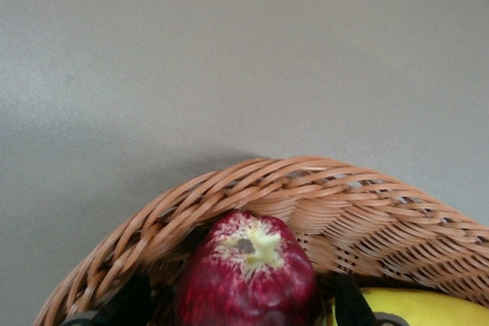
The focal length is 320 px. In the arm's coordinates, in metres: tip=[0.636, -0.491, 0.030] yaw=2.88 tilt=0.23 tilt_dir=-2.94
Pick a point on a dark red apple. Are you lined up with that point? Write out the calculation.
Dark red apple: at (244, 289)
Going straight down, the gripper lands at: (242, 293)
Gap right in the picture ≈ -0.007 m
Gap up in the picture ≈ 0.021 m
Picture right, in the arm's axes = (cos(yaw), sin(yaw)) = (cos(2.88), sin(2.88)) = (-0.966, 0.259)
Picture up, in the arm's axes = (-sin(yaw), cos(yaw)) = (-0.259, -0.966)
Move = gap right × picture right + gap up × picture up = -0.007 × (-0.966, 0.259) + 0.021 × (-0.259, -0.966) = (0.001, -0.022) m
Target = tip + move = (0.636, -0.491) + (0.001, -0.022) = (0.637, -0.513) m
Length of the move = √(0.001² + (-0.022)²) = 0.022 m
Lined up (within 0.02 m)? 0.022 ≥ 0.02, so no
